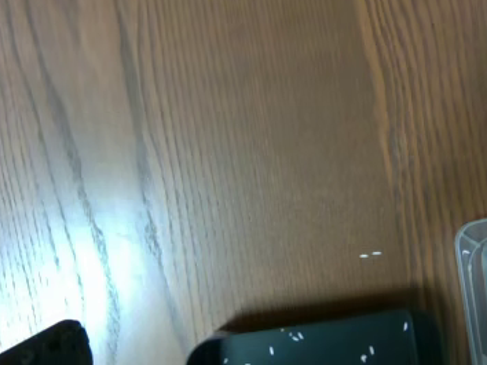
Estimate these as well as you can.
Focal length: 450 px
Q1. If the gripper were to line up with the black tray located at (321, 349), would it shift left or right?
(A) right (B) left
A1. (A)

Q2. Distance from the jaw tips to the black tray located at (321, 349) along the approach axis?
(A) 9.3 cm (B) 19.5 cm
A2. (B)

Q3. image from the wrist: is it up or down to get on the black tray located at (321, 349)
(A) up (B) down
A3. (B)

